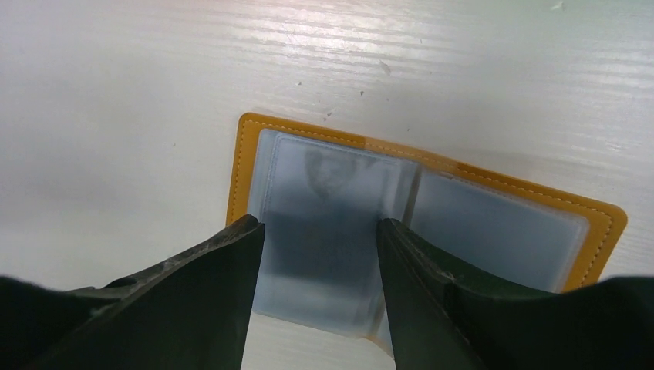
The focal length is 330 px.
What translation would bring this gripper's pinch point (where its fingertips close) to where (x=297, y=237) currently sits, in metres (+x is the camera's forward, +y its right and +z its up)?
(0.010, -0.010, -0.008)

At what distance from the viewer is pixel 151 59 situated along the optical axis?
0.525 feet

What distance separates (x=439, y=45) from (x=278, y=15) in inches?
2.79

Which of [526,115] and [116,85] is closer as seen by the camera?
[526,115]

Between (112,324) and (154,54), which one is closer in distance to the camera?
(112,324)

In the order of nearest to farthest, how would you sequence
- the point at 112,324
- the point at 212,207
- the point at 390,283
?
the point at 112,324, the point at 390,283, the point at 212,207

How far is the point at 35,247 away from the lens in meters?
0.200

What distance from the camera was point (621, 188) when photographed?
0.143 m

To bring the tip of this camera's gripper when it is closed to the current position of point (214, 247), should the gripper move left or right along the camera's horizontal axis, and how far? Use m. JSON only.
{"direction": "left", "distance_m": 0.030}

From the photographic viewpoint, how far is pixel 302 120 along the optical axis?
0.157m

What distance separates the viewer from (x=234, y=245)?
0.105m

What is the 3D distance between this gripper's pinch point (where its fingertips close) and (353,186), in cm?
2.3

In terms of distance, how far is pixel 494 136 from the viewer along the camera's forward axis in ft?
0.478

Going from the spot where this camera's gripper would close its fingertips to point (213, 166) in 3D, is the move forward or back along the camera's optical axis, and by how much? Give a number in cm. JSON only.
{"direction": "forward", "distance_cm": 2.0}

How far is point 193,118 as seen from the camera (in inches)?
6.47

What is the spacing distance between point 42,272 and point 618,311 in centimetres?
27.0

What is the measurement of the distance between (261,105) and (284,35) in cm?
3.3

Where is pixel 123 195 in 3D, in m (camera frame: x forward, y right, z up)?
(0.182, -0.110, -0.007)

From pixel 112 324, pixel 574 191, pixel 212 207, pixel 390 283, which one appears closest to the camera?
pixel 112 324

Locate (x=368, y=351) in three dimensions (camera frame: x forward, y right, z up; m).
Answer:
(0.184, 0.024, -0.094)

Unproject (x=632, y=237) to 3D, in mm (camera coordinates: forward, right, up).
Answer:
(147, 138, -24)

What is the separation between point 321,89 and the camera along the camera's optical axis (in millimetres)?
152

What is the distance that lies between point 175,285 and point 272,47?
0.116 m

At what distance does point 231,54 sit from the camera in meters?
0.154

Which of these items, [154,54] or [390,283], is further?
[154,54]

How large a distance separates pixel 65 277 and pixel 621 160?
0.301 m

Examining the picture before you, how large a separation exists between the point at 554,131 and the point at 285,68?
0.397 feet
